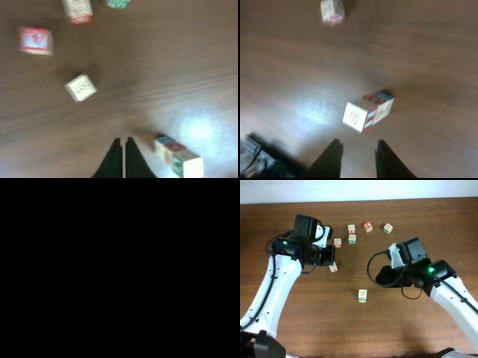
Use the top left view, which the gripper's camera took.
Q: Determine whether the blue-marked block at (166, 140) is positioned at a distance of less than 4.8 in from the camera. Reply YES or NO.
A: NO
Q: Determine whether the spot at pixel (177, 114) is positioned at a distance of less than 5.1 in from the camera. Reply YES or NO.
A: NO
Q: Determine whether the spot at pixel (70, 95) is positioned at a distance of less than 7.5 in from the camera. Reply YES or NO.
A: NO
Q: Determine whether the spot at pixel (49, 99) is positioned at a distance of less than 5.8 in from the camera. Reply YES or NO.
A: NO
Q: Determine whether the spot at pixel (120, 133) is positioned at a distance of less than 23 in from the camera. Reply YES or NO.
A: YES
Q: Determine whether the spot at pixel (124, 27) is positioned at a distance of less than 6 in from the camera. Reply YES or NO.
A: NO
